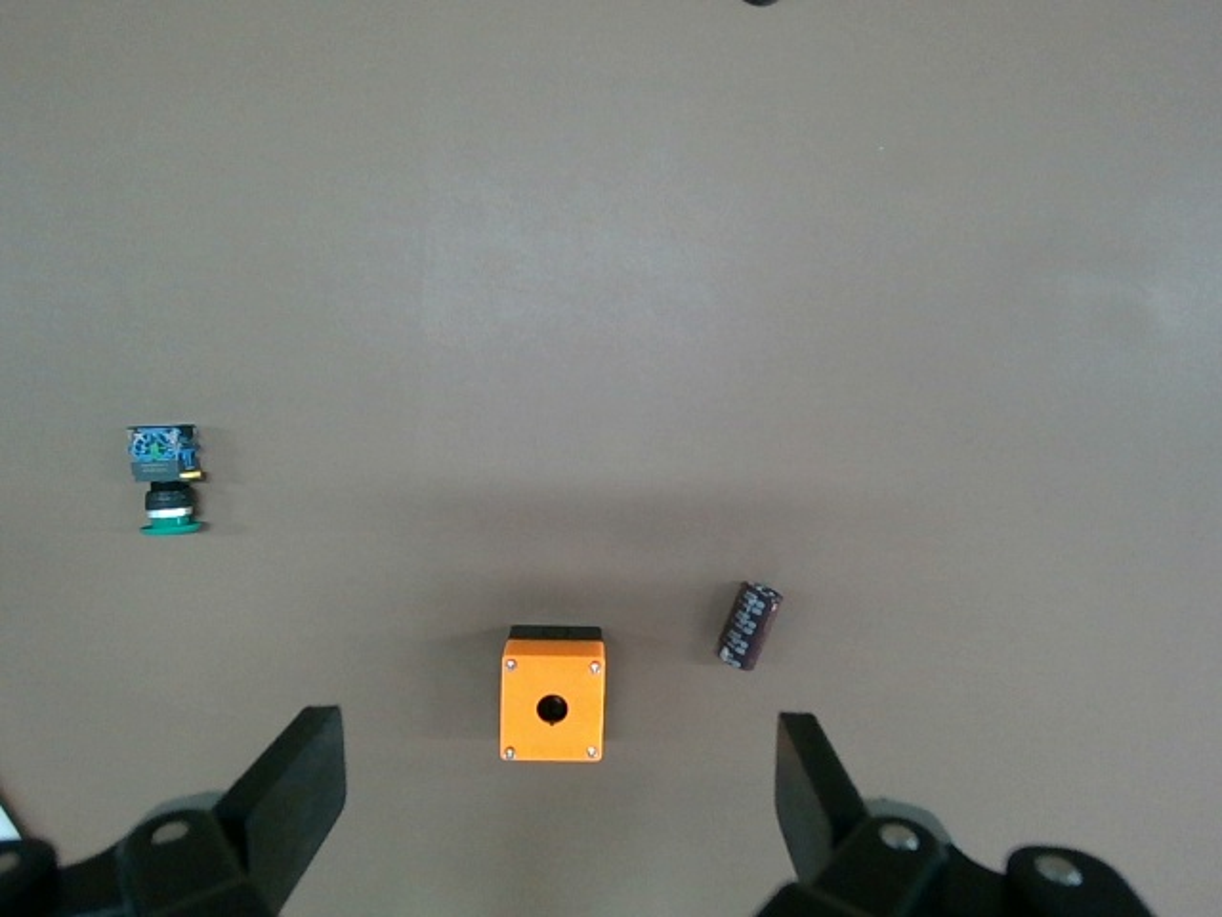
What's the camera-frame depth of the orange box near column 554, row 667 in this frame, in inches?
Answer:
20.2in, roughly.
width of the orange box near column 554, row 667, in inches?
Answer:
That'd be about 2.8in.
